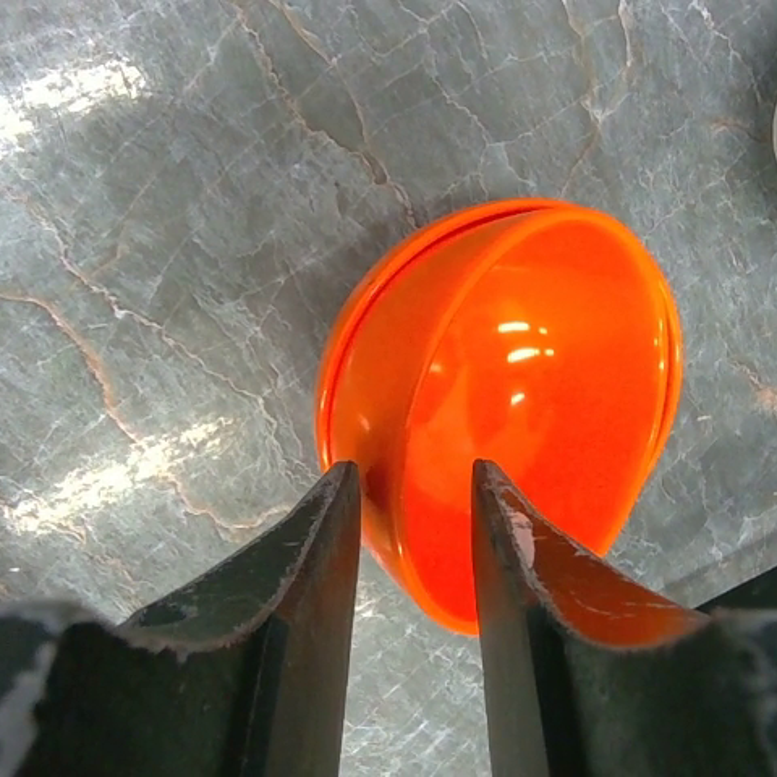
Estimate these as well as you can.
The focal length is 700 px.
what depth is the glossy bright orange bowl at column 504, row 355 at
A: 210 millimetres
B: 402 millimetres
Answer: A
how far sideways is the glossy bright orange bowl at column 504, row 355 from the tool tip
A: left: 27 millimetres
B: right: 27 millimetres
Answer: B
